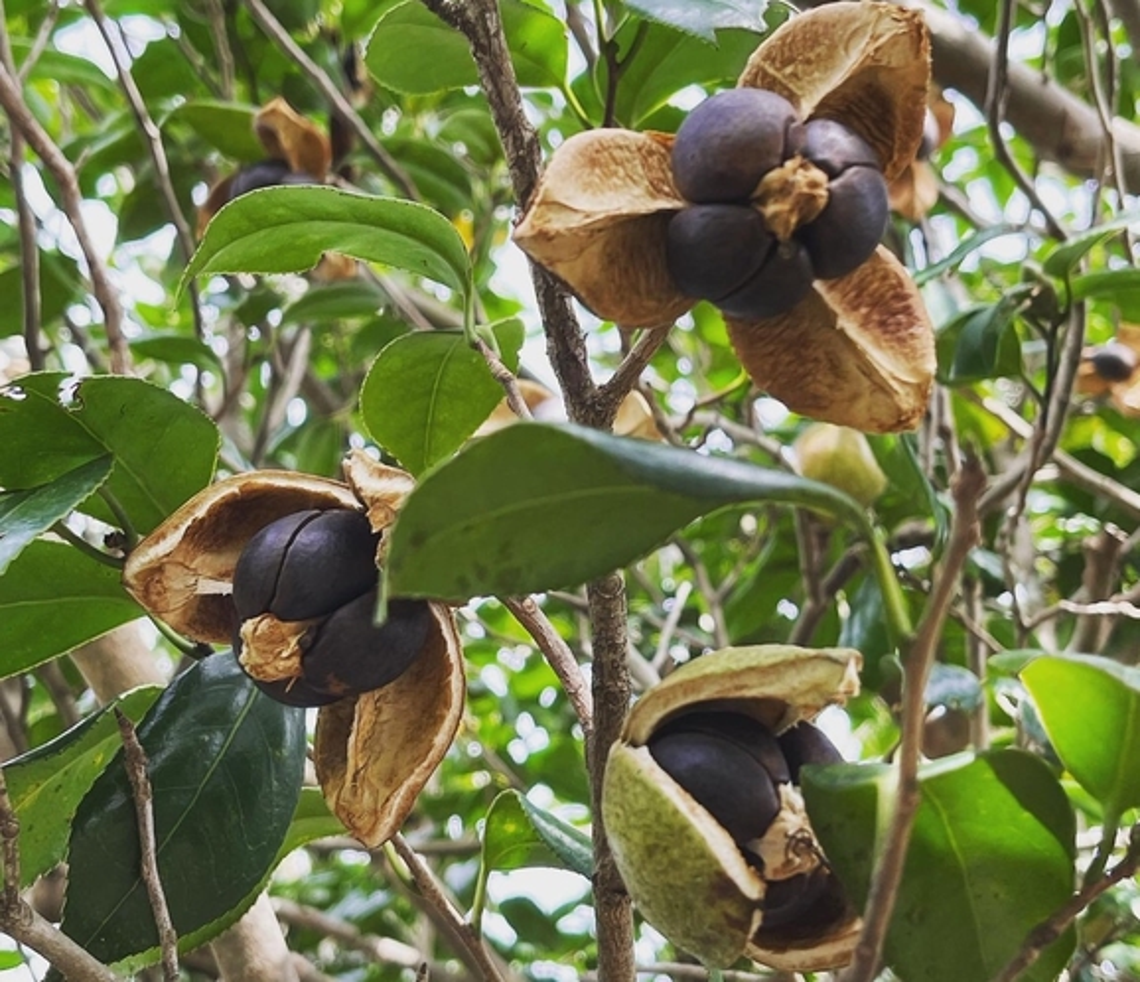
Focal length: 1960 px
The distance separating the green leaf at x=569, y=509 and the black glossy seed at x=306, y=564 is roughly five centimetres.
In this photo, of the green leaf at x=569, y=509 and the brown dried husk fragment at x=391, y=738, the more distant one is the brown dried husk fragment.
Measured from the camera, the black glossy seed at x=306, y=564 is twenty-four centimetres away.
The dried brown husk at x=350, y=728 appears at a camera distance of twenty-six centimetres.
The photo places the spot at pixel x=754, y=137 at a depth of twenty-four centimetres.
The spot at pixel x=797, y=56 lies at roughly twenty-six centimetres from the camera.
